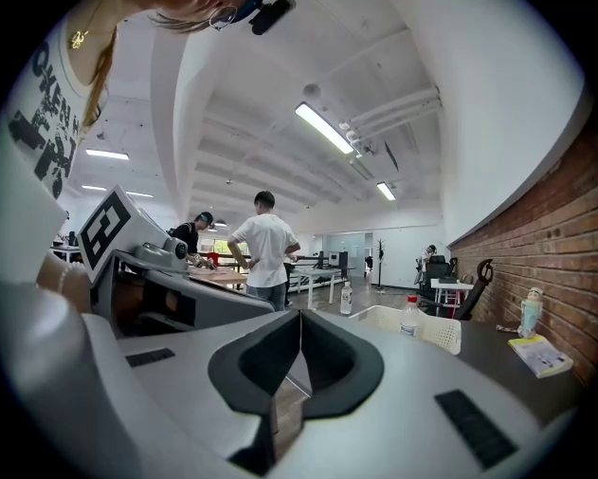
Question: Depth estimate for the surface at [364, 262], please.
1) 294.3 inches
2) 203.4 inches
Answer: 2

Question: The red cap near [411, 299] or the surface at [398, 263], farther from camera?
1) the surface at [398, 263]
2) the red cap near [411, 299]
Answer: 1

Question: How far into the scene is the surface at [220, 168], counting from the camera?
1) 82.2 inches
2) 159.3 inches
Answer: 2

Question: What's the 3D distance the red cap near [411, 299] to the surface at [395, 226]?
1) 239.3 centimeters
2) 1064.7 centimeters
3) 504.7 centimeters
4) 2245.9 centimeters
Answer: 3

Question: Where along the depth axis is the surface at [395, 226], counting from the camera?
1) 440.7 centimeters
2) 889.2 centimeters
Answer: 1

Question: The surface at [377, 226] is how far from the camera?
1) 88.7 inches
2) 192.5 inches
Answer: 2

